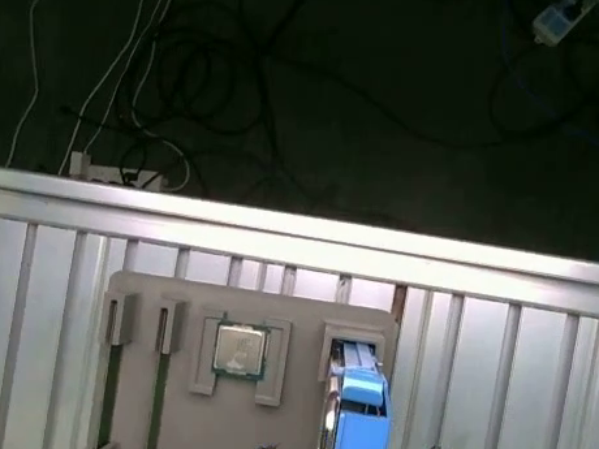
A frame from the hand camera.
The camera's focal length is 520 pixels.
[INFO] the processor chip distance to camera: 352 mm.
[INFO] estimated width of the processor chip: 34 mm.
